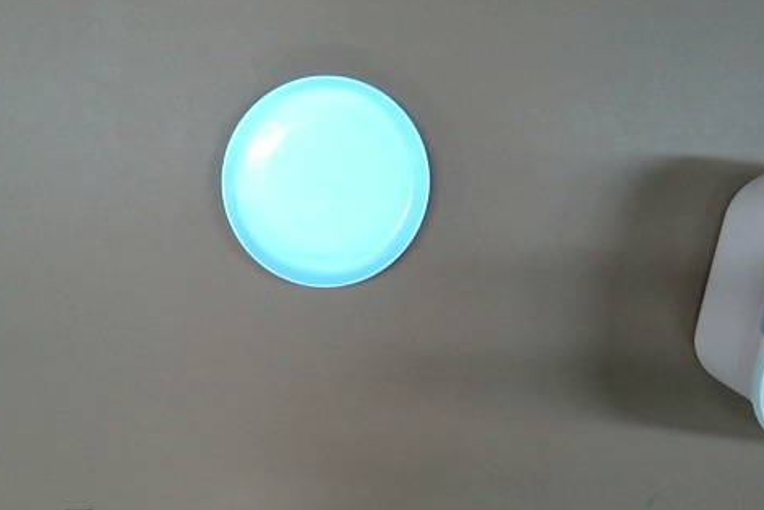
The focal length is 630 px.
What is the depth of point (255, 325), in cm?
60.6
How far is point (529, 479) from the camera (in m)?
0.629
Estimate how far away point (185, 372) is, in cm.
61.8
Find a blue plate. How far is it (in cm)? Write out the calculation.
Position in the image: (325, 166)
Endpoints: (326, 77), (326, 286)
Size in the image = 286 - 77 = 209 px
True size ≈ 18.5 cm
Depth = focal length * true size / size in the image = 630 * 18.5 / 209 = 55.8 cm
